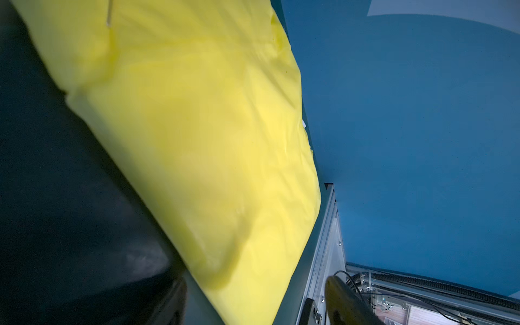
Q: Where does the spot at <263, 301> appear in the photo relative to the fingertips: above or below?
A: below
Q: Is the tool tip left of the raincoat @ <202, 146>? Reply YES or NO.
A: NO
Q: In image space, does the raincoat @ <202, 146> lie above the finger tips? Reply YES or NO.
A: YES
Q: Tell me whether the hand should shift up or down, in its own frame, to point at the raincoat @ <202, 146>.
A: up
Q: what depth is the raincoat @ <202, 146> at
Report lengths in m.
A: 0.100 meters
